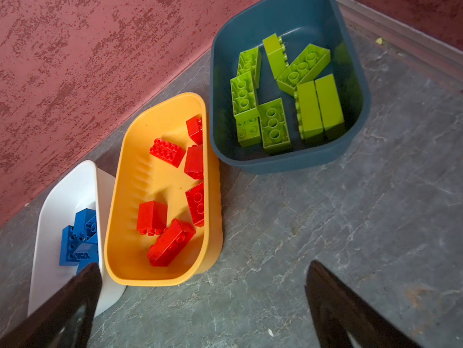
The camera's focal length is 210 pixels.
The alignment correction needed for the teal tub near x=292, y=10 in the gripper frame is 14 cm right and 13 cm up.
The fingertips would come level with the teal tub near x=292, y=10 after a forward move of 31 cm.
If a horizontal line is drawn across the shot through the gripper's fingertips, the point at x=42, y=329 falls below it.
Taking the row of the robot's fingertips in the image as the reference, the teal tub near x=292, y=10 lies above it.
